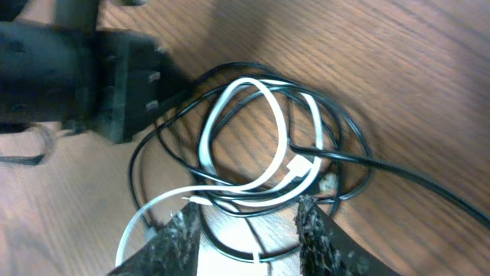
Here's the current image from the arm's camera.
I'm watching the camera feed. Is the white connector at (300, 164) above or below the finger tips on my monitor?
above
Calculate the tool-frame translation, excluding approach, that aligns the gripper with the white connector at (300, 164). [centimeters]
right: 4.6 centimeters / down: 3.2 centimeters
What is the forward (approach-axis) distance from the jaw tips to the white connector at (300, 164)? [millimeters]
101 millimeters
